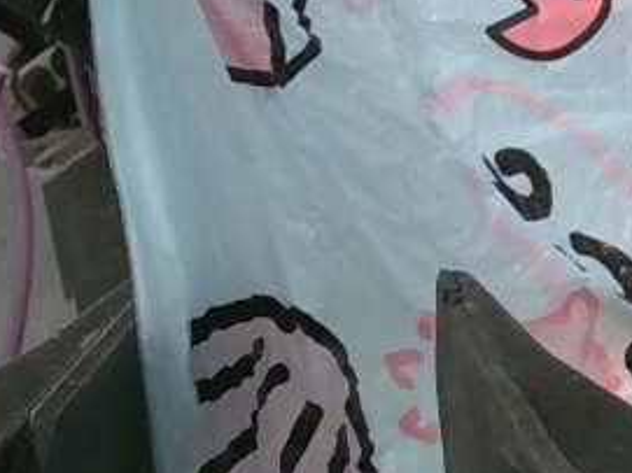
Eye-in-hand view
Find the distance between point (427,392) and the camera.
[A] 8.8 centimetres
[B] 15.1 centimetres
B
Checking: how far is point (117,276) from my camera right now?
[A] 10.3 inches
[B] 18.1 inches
B
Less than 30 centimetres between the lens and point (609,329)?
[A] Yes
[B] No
A
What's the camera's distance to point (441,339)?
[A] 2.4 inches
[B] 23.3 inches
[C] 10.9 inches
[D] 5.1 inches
D
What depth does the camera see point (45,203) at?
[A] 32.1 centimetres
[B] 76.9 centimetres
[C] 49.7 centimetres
C
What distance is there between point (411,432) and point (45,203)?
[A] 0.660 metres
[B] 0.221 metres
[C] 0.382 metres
C
